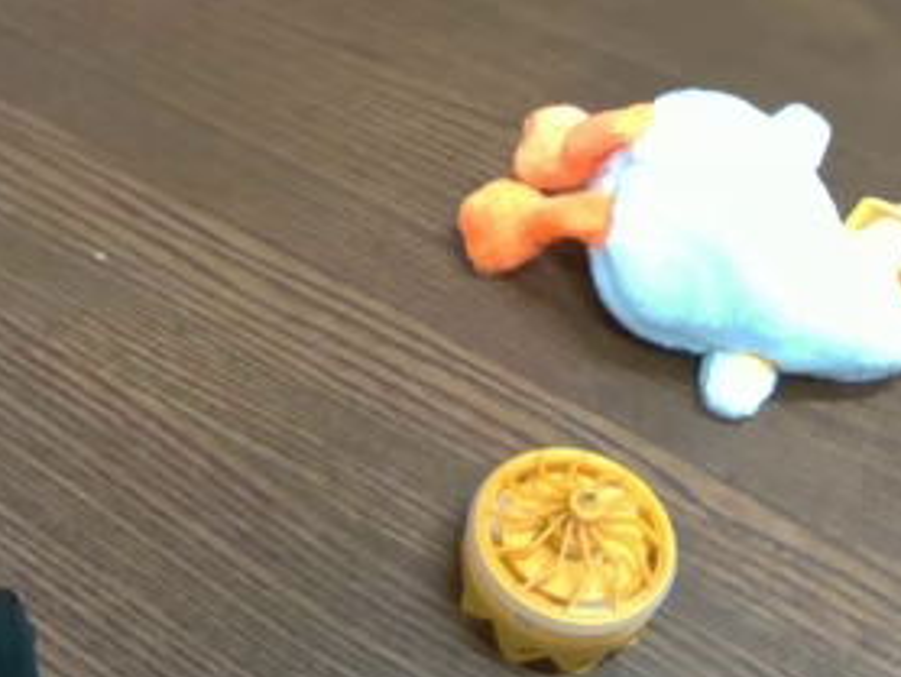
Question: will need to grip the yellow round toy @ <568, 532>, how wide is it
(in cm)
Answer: 5.0cm.

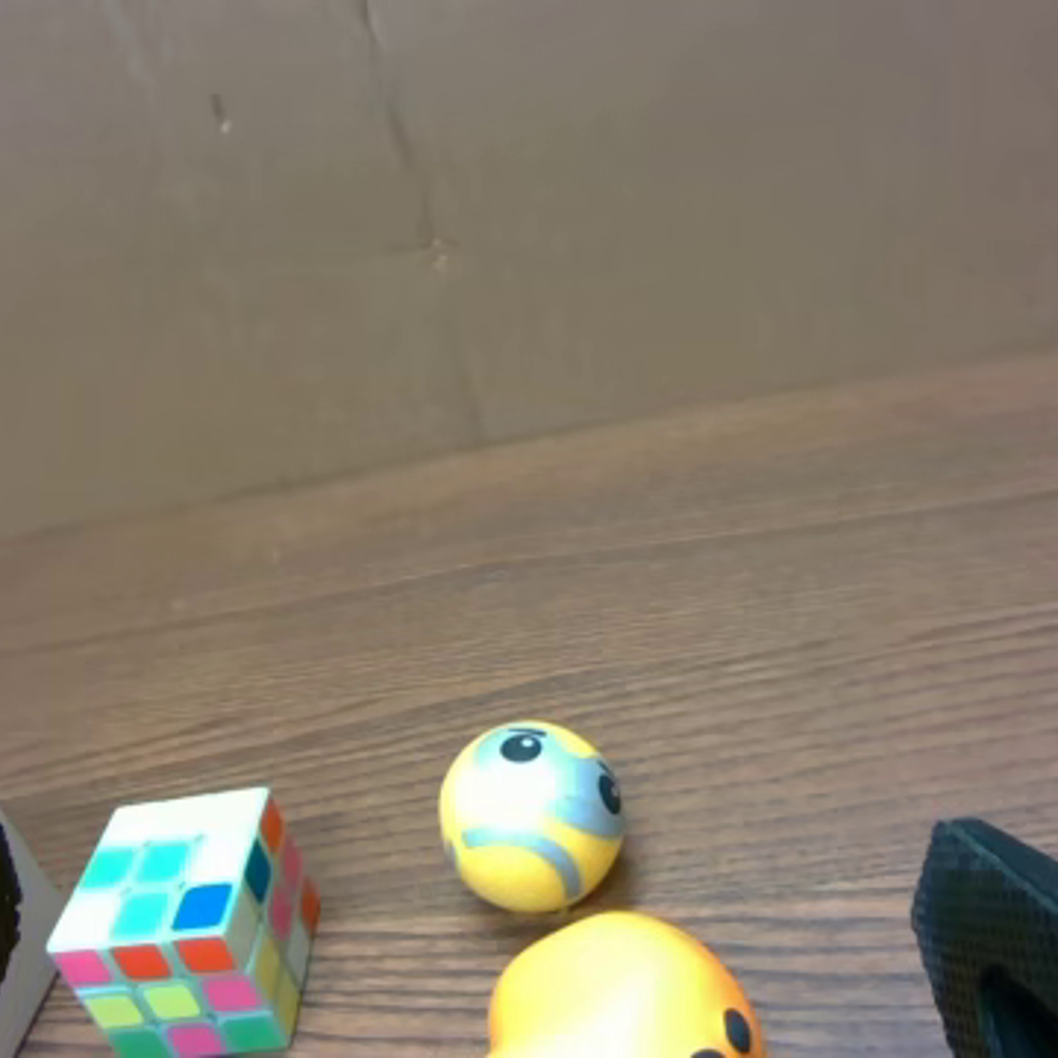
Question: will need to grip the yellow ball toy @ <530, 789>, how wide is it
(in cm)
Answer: 5.3cm.

